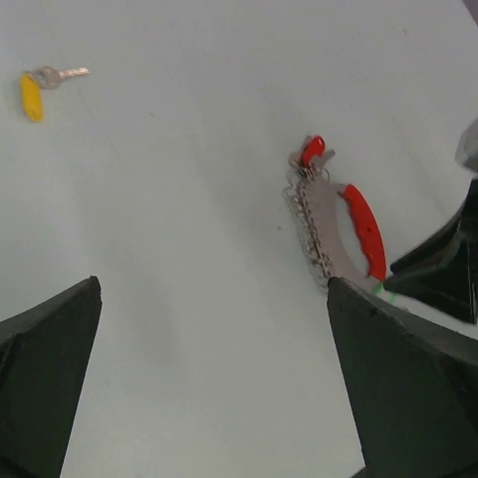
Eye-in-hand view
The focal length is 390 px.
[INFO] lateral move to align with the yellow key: left by 172 mm
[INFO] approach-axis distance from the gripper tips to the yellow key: 256 mm
